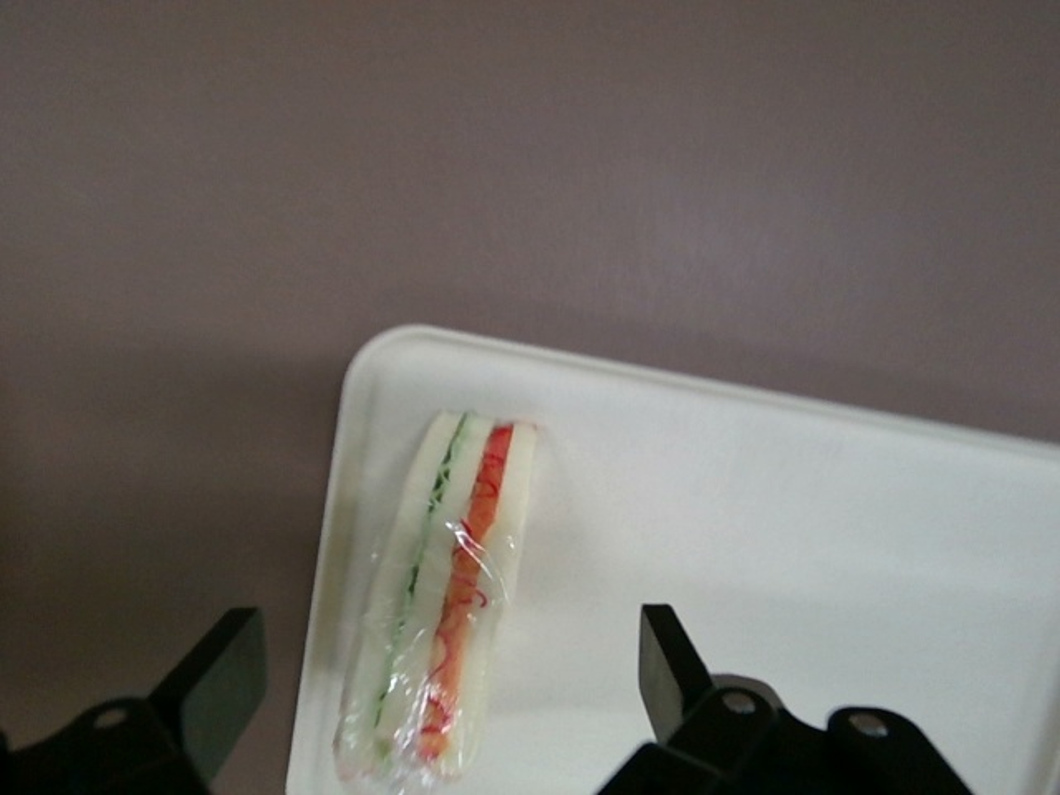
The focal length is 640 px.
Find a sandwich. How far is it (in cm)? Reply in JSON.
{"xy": [443, 600], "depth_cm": 24.8}
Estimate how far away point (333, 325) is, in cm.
29.9
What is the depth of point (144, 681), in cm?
32.1
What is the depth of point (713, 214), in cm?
29.4
